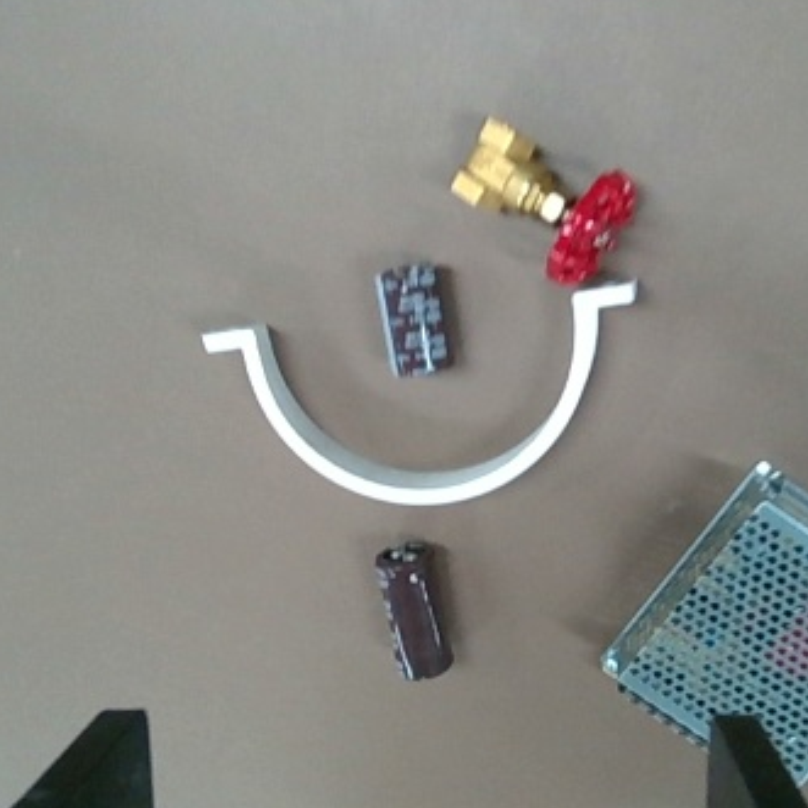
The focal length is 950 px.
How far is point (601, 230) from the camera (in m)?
0.38
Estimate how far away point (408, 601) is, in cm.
45.6
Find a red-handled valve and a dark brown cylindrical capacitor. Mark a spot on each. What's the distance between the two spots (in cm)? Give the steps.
Red-handled valve: at (609, 203), depth ≈ 38.1 cm
Dark brown cylindrical capacitor: at (408, 582), depth ≈ 45.5 cm
Offset in the image plane ≈ 18.7 cm
Depth offset = 45.5 − 38.1 = 7.4 cm
Total distance = √(offset in the image plane² + depth offset²) = √(18.7² + 7.4²) = 20.1 cm
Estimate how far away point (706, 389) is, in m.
0.43
